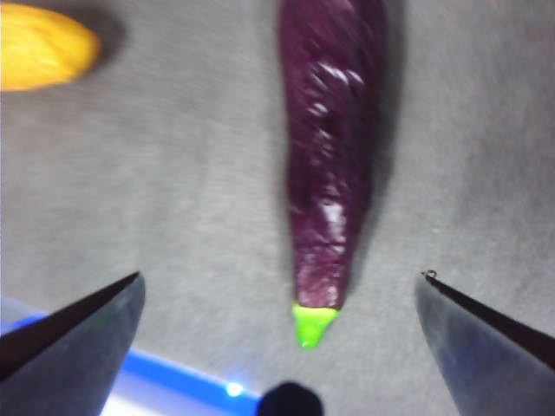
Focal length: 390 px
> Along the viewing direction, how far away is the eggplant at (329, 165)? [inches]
It's 5.9in away.
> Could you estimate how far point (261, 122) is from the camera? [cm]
I'd estimate 19.2cm.
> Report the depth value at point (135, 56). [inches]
About 8.0in from the camera.
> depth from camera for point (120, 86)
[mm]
The camera is 207mm from point (120, 86).
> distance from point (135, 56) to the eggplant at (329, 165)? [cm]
The distance is about 12.5cm.
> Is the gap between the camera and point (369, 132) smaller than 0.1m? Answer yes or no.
no
